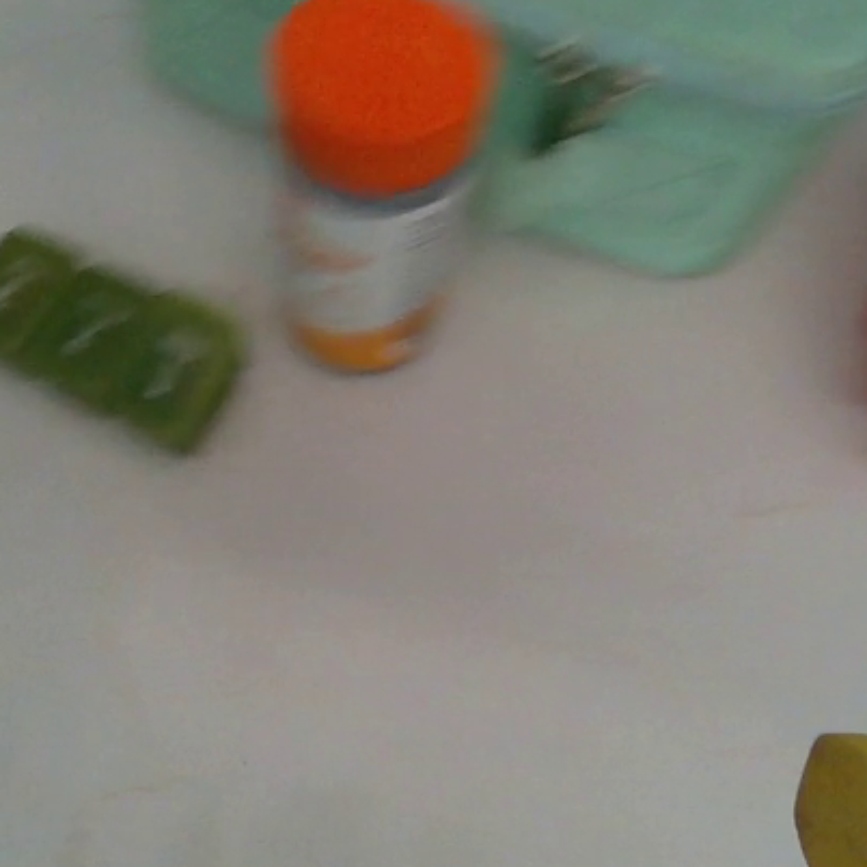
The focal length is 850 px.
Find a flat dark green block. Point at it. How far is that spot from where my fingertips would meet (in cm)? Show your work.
Where the fingertips would meet: pixel (375, 782), depth ≈ 9.4 cm
Flat dark green block: pixel (95, 341), depth ≈ 26.1 cm
Ahead = object depth - fingertip depth = 26.1 - 9.4 = 16.7 cm
Right of the fingertips ≈ -8.3 cm
Down from the fingertips ≈ -7.3 cm
Total distance = √(ahead² + right² + down²) = √(16.7² + (-8.3)² + (-7.3)²) = 20.0 cm
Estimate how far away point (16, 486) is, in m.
0.264
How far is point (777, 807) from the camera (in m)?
0.238
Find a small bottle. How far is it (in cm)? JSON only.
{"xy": [378, 167], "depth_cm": 19.5}
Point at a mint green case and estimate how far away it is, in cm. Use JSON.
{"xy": [708, 100], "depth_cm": 23.7}
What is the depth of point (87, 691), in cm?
24.1
